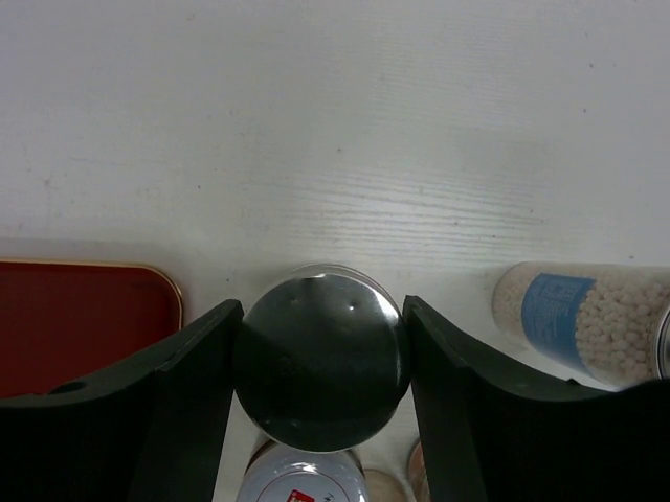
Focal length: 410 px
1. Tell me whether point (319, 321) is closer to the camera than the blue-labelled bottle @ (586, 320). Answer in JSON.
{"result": true}
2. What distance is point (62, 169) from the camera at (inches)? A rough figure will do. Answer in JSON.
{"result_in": 11}
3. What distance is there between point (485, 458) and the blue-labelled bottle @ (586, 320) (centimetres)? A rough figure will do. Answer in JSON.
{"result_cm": 14}
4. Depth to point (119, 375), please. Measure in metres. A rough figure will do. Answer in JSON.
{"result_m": 0.08}
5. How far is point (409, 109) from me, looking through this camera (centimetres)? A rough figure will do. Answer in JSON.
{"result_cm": 28}
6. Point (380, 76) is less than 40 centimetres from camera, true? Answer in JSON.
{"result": true}
